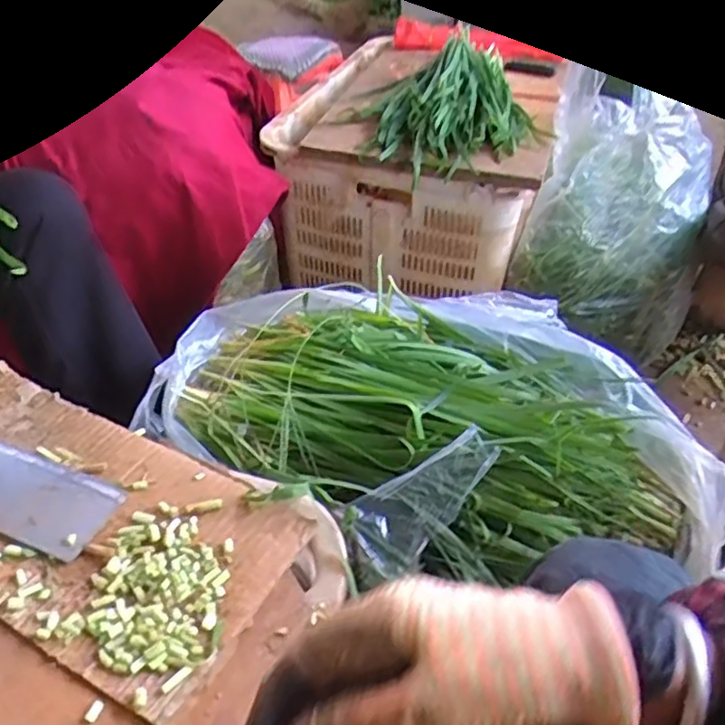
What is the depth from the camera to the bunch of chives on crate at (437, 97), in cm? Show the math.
Edge pixels: (366, 152), (493, 45)
Physical size parallel to the image plane ≈ 25.4 cm
Size in pixels = √((493 − 366)² + (152 − 45)²) = 166 px
Focal length ≈ 680 px
Distance = focal length × physical size ÷ size in pixels = 680 × 25.4 ÷ 166 = 104.0 cm
